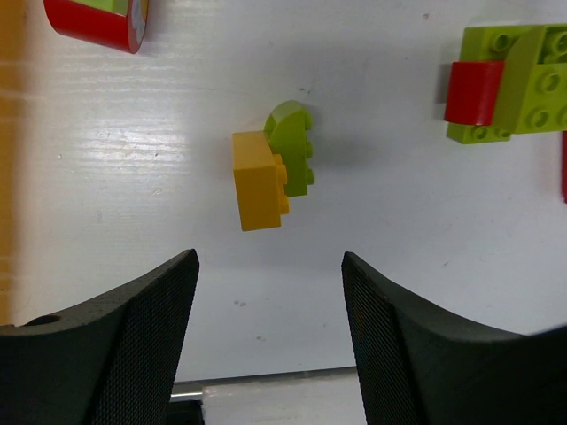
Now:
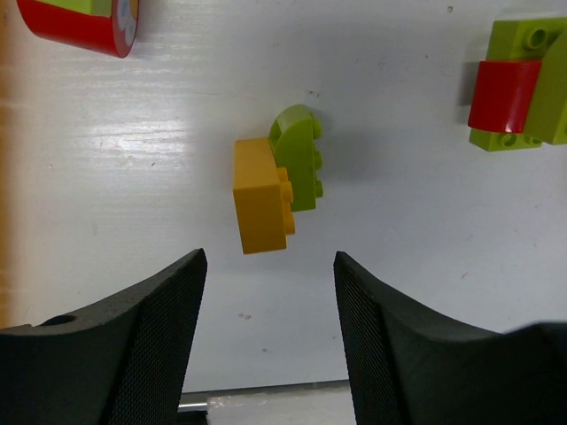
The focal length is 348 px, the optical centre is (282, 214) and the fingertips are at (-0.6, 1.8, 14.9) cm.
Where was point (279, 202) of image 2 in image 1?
[274, 182]
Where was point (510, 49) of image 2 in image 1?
[479, 51]
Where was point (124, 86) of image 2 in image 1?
[132, 81]
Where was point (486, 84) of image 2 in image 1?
[459, 82]
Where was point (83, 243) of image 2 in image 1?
[88, 230]
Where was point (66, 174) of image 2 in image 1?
[74, 164]
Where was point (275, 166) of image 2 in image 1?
[271, 153]
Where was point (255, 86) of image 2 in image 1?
[251, 83]
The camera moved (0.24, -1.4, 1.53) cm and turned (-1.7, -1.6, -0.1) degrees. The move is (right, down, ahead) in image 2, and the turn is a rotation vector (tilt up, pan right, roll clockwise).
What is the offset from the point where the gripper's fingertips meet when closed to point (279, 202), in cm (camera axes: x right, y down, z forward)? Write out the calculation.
In image 1: (274, 182)
Lens distortion: small
With the camera's turn undone = (274, 182) rotated by (1.7, 1.6, 0.1) degrees = (284, 172)
Disparity in y = 172 - 202 = -30 px
Pixels from centre = 172 - 214 = -42 px
Depth = (focal length * move down - pixels from centre * move ahead) / disparity = (348 * (-1.4) - (-42) * 1.53) / (-30) = (-487.2 - (-64.26)) / (-30) = -422.94 / (-30) = 14.1 cm
Right of the camera = (x - centre x) * depth / focal length = (279 - 282) * 14.1 / 348 = -0.1 cm
Down from the camera = (y - centre y) * depth / focal length = (202 - 214) * 14.1 / 348 = -0.5 cm
From the fingertips = (right, down, depth) - fingertips = (-0.1, -0.5, 14.1) - (-0.6, 1.8, 14.9) = (0.5, -2.3, -0.8) cm
Would closing now pinch that exact spot? no
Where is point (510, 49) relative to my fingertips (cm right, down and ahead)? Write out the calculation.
In image 1: (479, 51)
Lens distortion: small
With the camera's turn undone = (479, 51) rotated by (1.7, 1.6, 0.1) degrees = (495, 36)
Disparity in x = 495 - 510 = -15 px
Pixels from centre = 495 - 282 = 213 px
Depth = (focal length * move right - pixels from centre * move ahead) / disparity = (348 * 0.24 - 213 * 1.53) / (-15) = (83.52 - 325.89) / (-15) = -242.37 / (-15) = 16.2 cm
Right of the camera ~ 10.8 cm
Down from the camera ~ -7.8 cm
From the fingertips = (right, down, depth) - fingertips = (10.8, -7.8, 16.2) - (-0.6, 1.8, 14.9) = (11.4, -9.6, 1.3) cm
Would closing now pinch that exact spot? no
